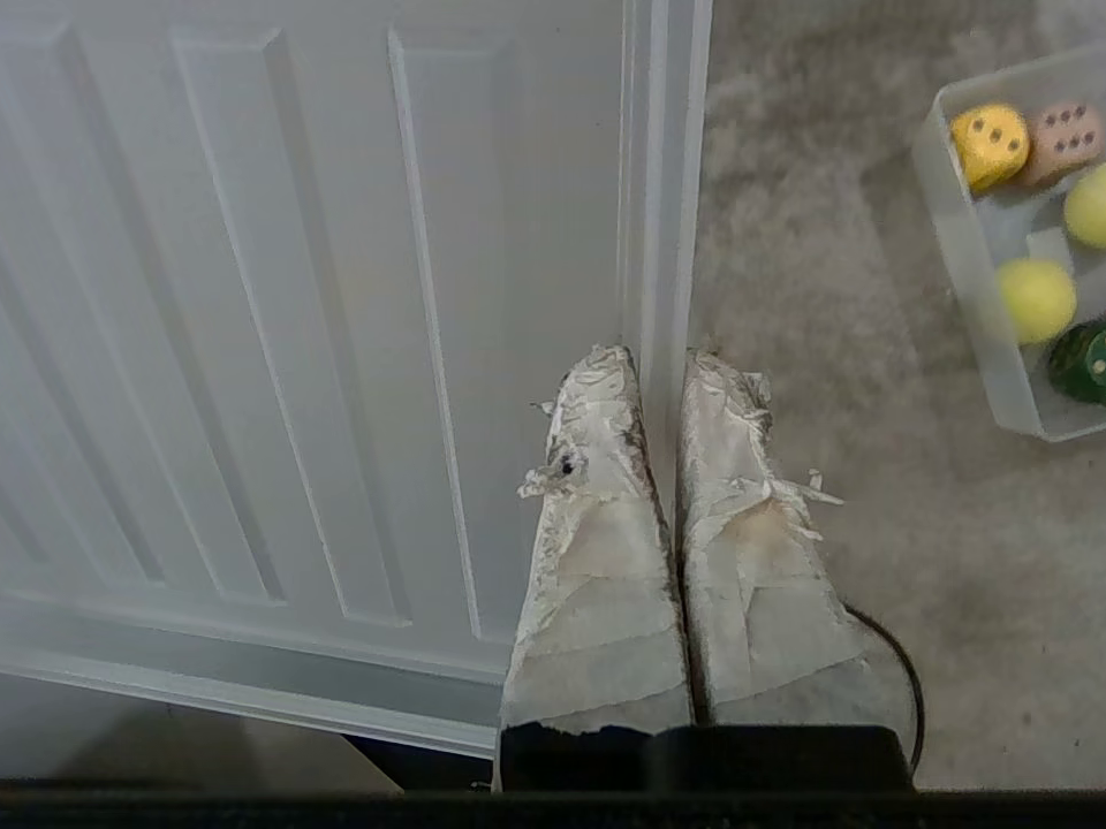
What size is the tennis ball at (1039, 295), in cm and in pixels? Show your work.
Actual span ≈ 5.9 cm
Edge pixels: (1026, 258), (1054, 335)
Span in pixels = √((1054 − 1026)² + (335 − 258)²) = 82 px
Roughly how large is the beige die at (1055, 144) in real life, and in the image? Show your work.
Actual span ≈ 4.8 cm
Edge pixels: (1037, 114), (1071, 170)
Span in pixels = √((1071 − 1037)² + (170 − 114)²) = 66 px
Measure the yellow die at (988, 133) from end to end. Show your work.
Actual span ≈ 5.6 cm
Edge pixels: (980, 106), (1004, 179)
Span in pixels = √((1004 − 980)² + (179 − 106)²) = 77 px
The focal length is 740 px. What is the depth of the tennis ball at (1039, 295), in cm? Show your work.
Depth = focal length × actual span / span in pixels = 740 × 5.9 / 82 = 53.2 cm
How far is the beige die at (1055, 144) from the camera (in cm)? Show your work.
Depth = focal length × actual span / span in pixels = 740 × 4.8 / 66 = 53.8 cm
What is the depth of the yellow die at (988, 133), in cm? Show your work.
Depth = focal length × actual span / span in pixels = 740 × 5.6 / 77 = 53.8 cm
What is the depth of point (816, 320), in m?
0.589
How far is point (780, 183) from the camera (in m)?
0.598
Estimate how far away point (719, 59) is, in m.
0.607
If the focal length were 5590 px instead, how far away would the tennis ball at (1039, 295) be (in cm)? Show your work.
Depth = focal length × actual span / span in pixels = 5590 × 5.9 / 82 = 402.2 cm
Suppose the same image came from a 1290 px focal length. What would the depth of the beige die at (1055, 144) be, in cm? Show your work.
Depth = focal length × actual span / span in pixels = 1290 × 4.8 / 66 = 93.8 cm
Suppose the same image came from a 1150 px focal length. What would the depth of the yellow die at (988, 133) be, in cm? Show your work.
Depth = focal length × actual span / span in pixels = 1150 × 5.6 / 77 = 83.6 cm
